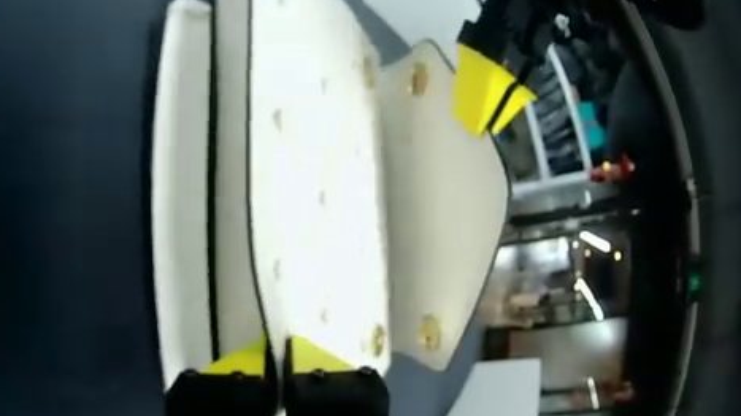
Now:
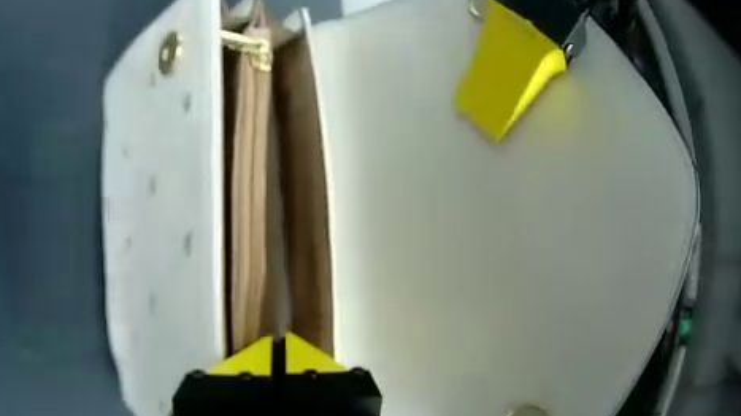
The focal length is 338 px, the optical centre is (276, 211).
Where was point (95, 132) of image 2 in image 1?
[153, 68]
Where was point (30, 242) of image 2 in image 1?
[67, 208]
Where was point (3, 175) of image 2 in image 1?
[27, 112]
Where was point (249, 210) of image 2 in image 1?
moved
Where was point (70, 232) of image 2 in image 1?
[126, 194]
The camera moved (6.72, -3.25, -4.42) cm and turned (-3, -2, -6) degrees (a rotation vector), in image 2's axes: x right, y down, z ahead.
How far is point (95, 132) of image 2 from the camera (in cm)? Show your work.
In image 1: (153, 68)
Lens distortion: too large to triangulate
Depth by eye ≈ 18.7 cm
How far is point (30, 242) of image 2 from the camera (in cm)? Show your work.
In image 1: (67, 208)
Lens distortion: too large to triangulate
Depth by eye ≈ 15.6 cm
